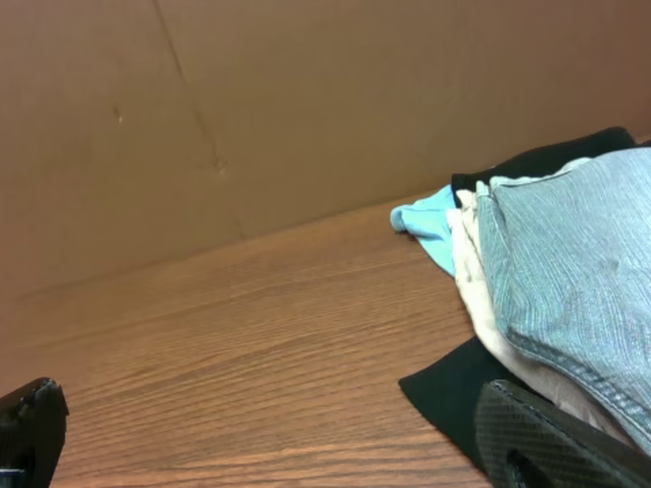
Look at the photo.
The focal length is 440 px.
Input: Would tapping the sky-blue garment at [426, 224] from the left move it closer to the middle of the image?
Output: no
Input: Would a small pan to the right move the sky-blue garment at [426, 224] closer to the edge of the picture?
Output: no
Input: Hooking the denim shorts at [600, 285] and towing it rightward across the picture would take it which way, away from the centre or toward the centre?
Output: away from the centre
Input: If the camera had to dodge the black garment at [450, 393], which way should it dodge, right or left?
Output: left
